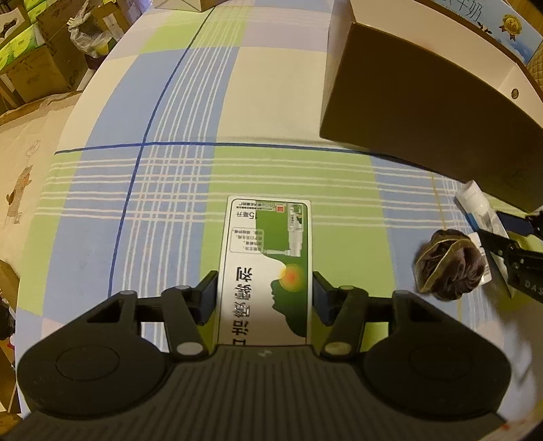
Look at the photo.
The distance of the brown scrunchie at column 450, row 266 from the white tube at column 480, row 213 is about 112 mm.
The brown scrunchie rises 49 mm from the work surface.
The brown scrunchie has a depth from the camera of 139 mm.
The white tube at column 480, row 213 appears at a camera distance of 190 mm.
